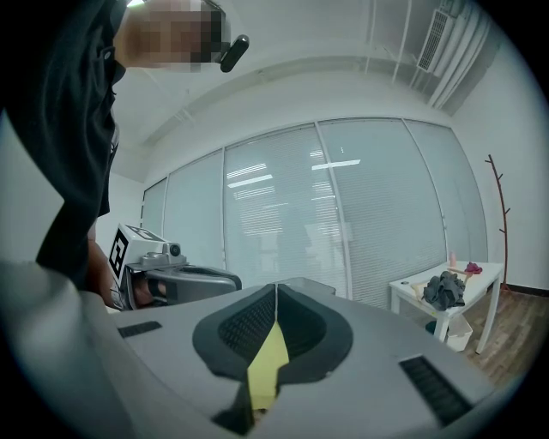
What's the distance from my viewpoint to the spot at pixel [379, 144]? 98.7 cm.
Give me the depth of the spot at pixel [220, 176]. 138.2 cm.
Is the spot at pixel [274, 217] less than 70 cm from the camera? Nope.
